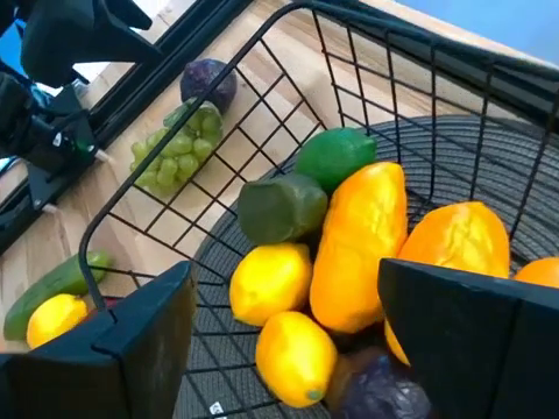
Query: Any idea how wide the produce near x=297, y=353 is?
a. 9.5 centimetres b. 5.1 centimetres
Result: b
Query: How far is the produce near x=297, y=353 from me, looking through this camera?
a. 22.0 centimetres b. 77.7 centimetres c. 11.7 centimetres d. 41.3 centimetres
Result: a
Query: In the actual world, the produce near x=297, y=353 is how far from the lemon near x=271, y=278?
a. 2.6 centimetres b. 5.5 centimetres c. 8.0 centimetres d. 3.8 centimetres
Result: b
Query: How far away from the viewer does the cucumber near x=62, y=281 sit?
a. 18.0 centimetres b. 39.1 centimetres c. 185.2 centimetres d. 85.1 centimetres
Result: b
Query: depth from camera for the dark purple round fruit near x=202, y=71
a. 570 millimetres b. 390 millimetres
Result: b
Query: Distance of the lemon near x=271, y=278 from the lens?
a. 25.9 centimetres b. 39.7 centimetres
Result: a
